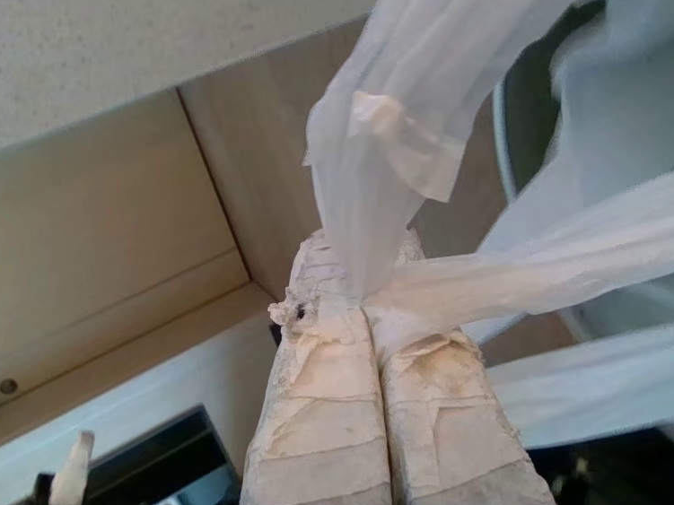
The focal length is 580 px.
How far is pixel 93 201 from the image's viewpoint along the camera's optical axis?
2055mm

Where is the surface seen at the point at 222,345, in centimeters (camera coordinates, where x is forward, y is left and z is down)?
(215.4, 43.4, 35.3)

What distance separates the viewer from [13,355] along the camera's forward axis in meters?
2.022

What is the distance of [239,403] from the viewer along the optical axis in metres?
2.244

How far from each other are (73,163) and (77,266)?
1.215ft

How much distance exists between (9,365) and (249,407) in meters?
0.890

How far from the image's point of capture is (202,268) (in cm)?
229.9

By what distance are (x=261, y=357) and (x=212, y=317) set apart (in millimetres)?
246

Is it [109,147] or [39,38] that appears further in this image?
[109,147]

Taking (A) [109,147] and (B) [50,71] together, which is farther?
(A) [109,147]

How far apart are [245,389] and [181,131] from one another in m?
1.017

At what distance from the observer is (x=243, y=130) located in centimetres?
154.6

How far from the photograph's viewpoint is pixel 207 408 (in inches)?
85.70

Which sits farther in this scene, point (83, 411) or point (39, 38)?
point (83, 411)

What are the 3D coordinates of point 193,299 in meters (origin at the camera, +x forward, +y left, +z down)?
(2.307, 0.580, 0.191)

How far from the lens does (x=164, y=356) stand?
2078 mm

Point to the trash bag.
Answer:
(589,236)

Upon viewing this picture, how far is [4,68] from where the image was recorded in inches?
17.78
